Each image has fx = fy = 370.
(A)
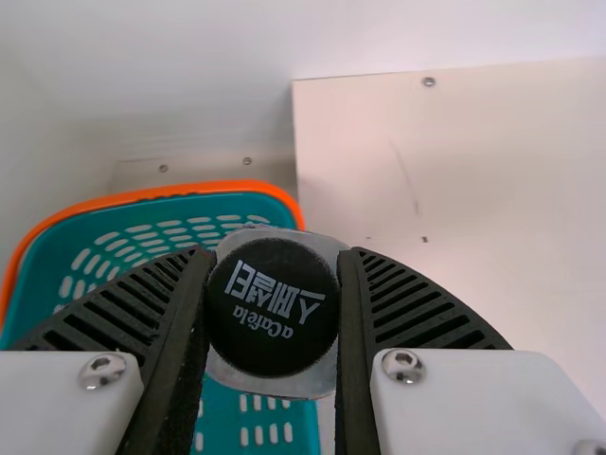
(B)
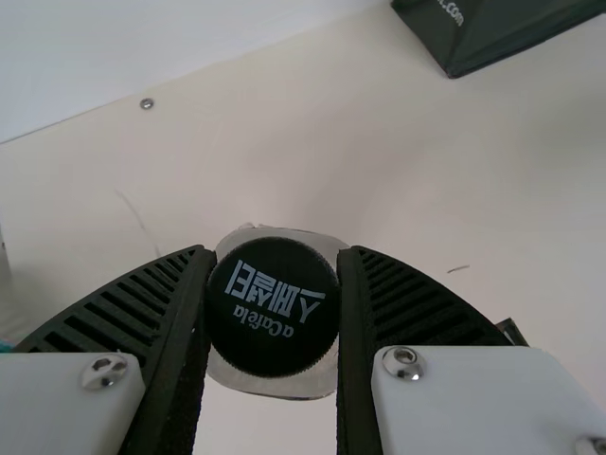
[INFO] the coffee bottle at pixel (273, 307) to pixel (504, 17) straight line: 0.403 meters.
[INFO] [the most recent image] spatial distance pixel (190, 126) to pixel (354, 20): 0.233 meters.
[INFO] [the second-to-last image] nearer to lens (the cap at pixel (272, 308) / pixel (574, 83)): The cap at pixel (272, 308).
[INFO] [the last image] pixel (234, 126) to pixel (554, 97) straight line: 0.351 meters.
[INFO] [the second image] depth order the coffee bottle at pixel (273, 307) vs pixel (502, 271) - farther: Pixel (502, 271).
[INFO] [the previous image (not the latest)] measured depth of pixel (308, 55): 0.430 meters.
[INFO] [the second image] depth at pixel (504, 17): 0.362 meters.
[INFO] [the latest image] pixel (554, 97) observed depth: 0.403 meters.
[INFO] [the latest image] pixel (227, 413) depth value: 0.294 meters.
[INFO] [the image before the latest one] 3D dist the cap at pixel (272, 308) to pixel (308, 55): 0.394 meters.
